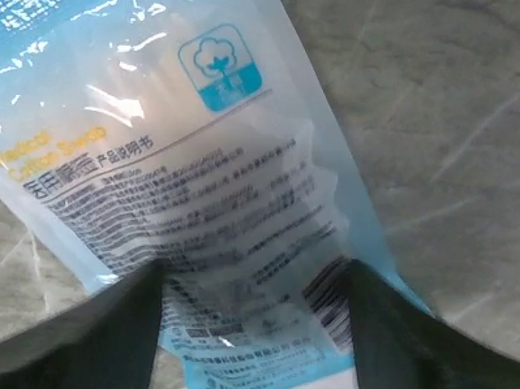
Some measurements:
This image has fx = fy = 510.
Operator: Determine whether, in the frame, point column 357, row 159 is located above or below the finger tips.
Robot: above
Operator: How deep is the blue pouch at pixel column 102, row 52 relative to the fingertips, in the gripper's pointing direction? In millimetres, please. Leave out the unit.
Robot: 16
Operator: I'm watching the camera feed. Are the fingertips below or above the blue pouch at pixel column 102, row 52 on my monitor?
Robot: below
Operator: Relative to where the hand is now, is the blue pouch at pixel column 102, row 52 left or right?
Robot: left
